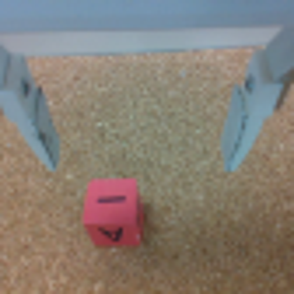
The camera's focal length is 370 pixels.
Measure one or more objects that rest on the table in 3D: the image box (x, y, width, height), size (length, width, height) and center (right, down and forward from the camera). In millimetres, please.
- red cube: [84, 178, 60, 67]; [36, 35, 36]; [-22, 47, 260] mm

